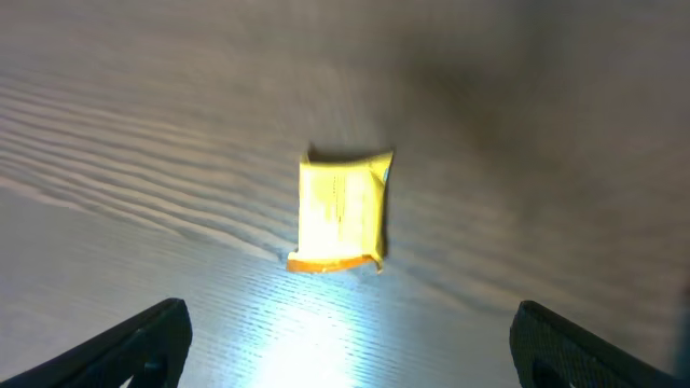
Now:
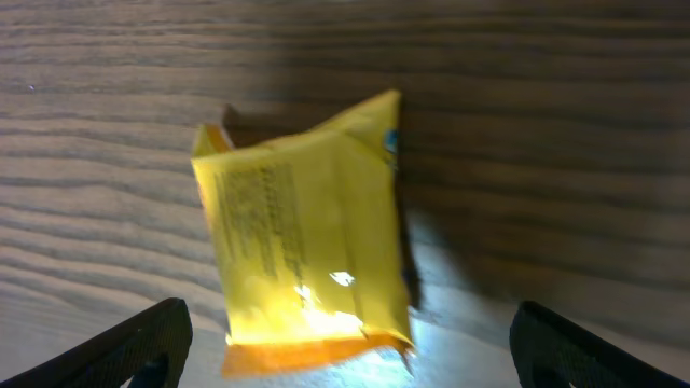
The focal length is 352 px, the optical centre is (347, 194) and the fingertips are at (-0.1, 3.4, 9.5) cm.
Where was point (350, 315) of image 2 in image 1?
[358, 246]
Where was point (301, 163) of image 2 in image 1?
[350, 176]
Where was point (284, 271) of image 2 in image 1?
[334, 221]
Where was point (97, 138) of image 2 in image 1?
[236, 148]
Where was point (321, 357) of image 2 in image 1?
[337, 266]
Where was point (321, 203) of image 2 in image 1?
[356, 194]
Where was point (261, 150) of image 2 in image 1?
[335, 167]
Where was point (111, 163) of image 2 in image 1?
[240, 161]
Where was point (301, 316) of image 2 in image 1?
[337, 244]
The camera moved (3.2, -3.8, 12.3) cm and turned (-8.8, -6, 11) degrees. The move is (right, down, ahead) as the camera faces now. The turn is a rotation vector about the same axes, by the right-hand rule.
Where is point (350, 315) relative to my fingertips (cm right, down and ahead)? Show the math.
Same point in image 1: (358, 246)
Lens distortion: small
Corrected for the turn = (358, 246) rotated by (8.8, 6, -11) degrees = (399, 185)
Shift in y = 185 - 315 = -130 px
Pixels from centre = 185 - 194 = -9 px
Depth = (focal length × move down - pixels from centre × move ahead) / shift = (352 × (-3.8) - (-9) × 12.3) / (-130) = (-1337.6 - (-110.7)) / (-130) = -1226.9 / (-130) = 9.4 cm
Right of the camera = (x - centre x) × depth / focal length = (350 - 347) × 9.4 / 352 = 0.1 cm
Down from the camera = (y - centre y) × depth / focal length = (315 - 194) × 9.4 / 352 = 3.2 cm
From the fingertips = (right, down, depth) - fingertips = (0.1, 3.2, 9.4) - (-0.1, 3.4, 9.5) = (0.2, -0.2, -0.1) cm
Between the fingers? yes
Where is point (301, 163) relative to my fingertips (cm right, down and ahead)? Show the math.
Same point in image 1: (350, 176)
Lens distortion: small
Corrected for the turn = (350, 176) rotated by (8.8, 6, -11) degrees = (378, 117)
Shift in x = 378 - 301 = 77 px
Pixels from centre = 378 - 347 = 31 px
Depth = (focal length × move right - pixels from centre × move ahead) / shift = (352 × 3.2 - 31 × 12.3) / 77 = (1126.4 - 381.3) / 77 = 745.1 / 77 = 9.7 cm
Right of the camera = (x - centre x) × depth / focal length = (301 - 347) × 9.7 / 352 = -1.3 cm
Down from the camera = (y - centre y) × depth / focal length = (163 - 194) × 9.7 / 352 = -0.9 cm
From the fingertips = (right, down, depth) - fingertips = (-1.3, -0.9, 9.7) - (-0.1, 3.4, 9.5) = (-1.2, -4.3, 0.2) cm
Between the fingers? no
